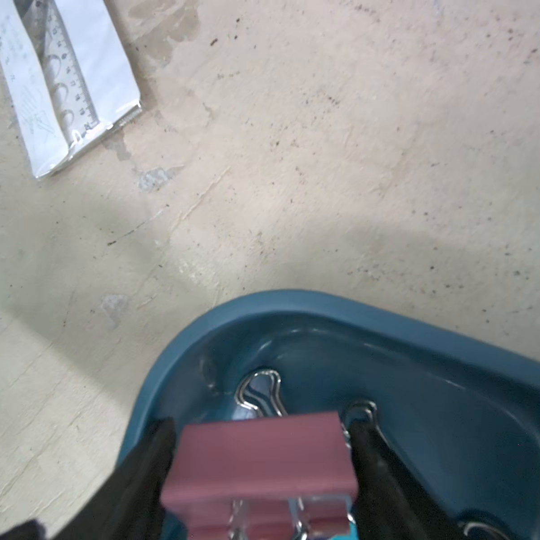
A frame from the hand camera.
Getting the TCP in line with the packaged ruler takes 119 millimetres to the left and 108 millimetres up.
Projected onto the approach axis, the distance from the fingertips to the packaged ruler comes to 149 millimetres.
